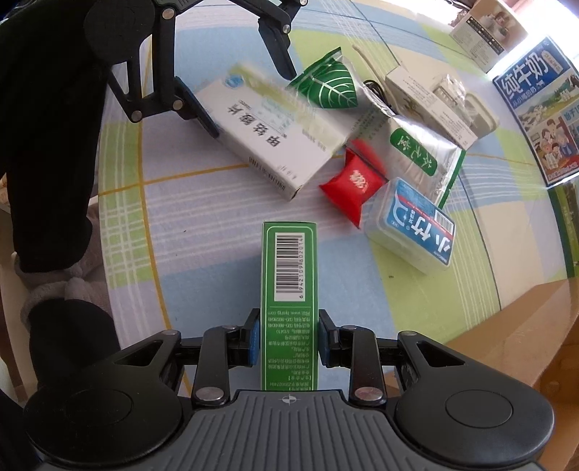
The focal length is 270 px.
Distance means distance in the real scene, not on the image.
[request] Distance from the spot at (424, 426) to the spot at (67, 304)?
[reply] I'd say 409 millimeters.
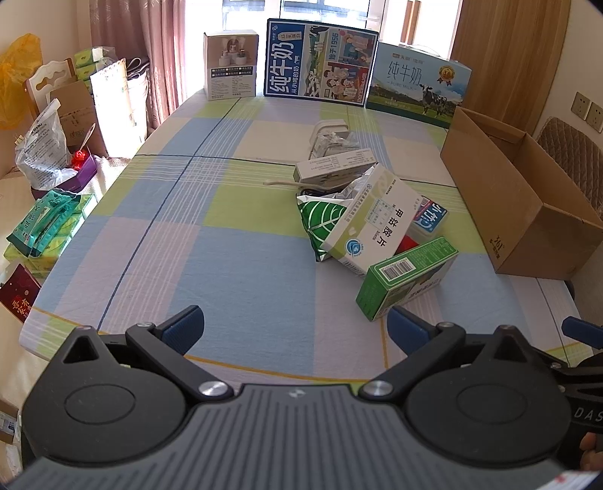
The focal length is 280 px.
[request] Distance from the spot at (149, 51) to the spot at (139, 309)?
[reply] I'd say 1661 millimeters.
